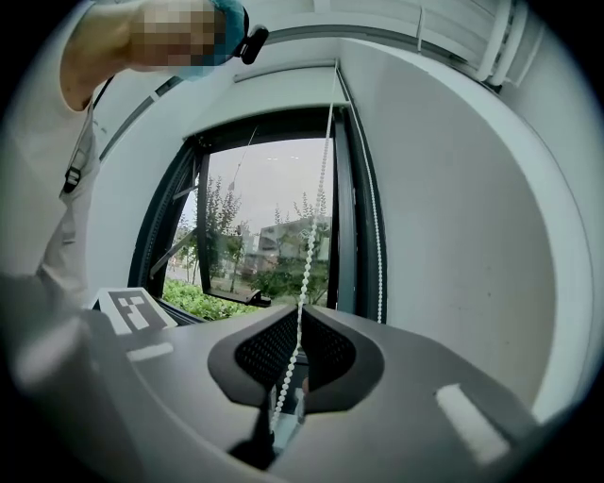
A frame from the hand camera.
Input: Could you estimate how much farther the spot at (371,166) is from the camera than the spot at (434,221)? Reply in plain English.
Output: It's 177 millimetres farther away.
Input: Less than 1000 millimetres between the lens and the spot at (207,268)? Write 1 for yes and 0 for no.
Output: 1
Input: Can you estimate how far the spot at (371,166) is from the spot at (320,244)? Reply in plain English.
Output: ~334 millimetres
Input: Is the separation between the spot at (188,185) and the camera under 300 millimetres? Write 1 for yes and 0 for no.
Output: 0
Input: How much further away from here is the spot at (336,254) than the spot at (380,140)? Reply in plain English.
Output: About 288 millimetres further away.
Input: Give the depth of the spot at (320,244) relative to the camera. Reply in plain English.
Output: 550 millimetres, roughly.
